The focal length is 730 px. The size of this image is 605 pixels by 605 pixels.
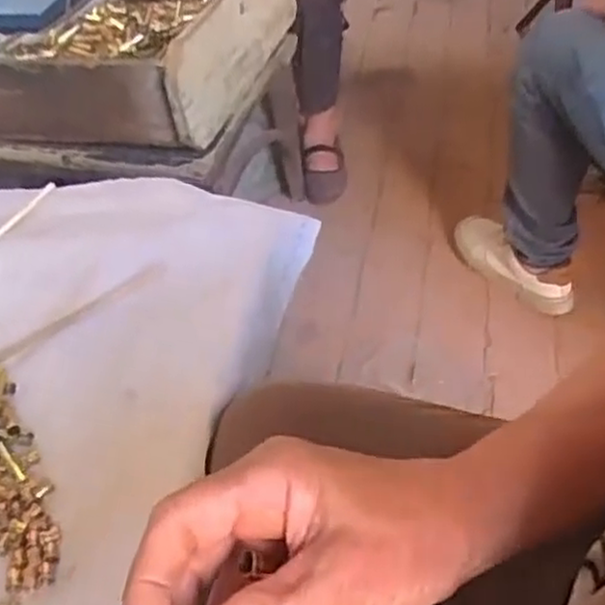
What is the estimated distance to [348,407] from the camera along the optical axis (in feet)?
1.462

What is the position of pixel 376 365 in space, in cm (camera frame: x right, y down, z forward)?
(13.5, 11.5, 132.7)

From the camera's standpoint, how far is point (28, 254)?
566mm

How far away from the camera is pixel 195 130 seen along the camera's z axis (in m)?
0.935

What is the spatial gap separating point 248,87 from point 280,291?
0.604m

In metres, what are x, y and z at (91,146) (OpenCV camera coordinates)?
(-0.286, -0.211, 0.982)

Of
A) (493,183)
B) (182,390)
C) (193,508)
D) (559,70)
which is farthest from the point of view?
(493,183)

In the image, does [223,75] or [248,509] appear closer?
[248,509]

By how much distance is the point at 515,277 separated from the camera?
1.258 meters

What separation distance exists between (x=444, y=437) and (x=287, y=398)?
9.7 cm

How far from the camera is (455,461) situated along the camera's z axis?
0.954 ft

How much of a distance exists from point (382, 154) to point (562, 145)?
541mm

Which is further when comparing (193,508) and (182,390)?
(182,390)

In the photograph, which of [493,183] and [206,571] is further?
[493,183]

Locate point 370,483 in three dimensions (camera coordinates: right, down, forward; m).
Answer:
(0.025, 0.065, 0.263)

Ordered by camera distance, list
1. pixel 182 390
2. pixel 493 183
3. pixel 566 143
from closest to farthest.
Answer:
pixel 182 390, pixel 566 143, pixel 493 183

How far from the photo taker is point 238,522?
25.1 centimetres

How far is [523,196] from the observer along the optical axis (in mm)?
1111

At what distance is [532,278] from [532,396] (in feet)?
0.655

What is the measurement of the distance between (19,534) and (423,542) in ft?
0.842

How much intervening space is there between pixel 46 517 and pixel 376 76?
1.776 meters

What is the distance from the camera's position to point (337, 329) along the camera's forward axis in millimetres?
1342

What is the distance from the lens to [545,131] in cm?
101.9
